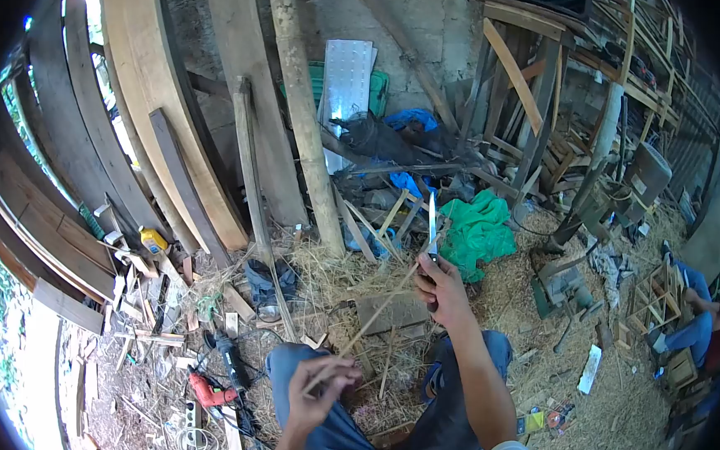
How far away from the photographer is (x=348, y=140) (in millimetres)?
1060

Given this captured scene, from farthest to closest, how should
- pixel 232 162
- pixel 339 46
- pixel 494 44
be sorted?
pixel 232 162, pixel 339 46, pixel 494 44

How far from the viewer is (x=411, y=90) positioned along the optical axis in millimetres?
1244

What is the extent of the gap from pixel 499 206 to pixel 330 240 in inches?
25.54

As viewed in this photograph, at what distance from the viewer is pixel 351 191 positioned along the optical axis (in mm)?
1211

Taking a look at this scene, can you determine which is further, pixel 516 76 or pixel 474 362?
pixel 516 76

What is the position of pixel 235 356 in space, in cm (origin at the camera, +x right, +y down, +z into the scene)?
(-47.2, 49.3, 79.3)

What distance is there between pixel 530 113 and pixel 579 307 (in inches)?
28.87

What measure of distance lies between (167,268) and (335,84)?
4.038ft

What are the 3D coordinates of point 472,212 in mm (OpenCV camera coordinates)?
(413, -48, 883)

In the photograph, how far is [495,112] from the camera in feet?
3.84

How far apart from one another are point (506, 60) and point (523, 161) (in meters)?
0.42

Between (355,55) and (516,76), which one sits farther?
(355,55)

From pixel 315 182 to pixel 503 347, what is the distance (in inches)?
28.67

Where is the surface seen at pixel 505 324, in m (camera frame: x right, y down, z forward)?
(0.560, 0.375, 0.814)

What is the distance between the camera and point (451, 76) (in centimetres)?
117.7

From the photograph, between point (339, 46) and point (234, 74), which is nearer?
point (234, 74)

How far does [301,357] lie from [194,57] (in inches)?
53.95

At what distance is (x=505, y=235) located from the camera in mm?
896

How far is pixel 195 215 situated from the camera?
0.83m

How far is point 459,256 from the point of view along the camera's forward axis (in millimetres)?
905

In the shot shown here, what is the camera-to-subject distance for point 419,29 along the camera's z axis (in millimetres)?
974

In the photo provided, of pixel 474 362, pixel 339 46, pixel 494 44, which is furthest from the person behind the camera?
pixel 339 46
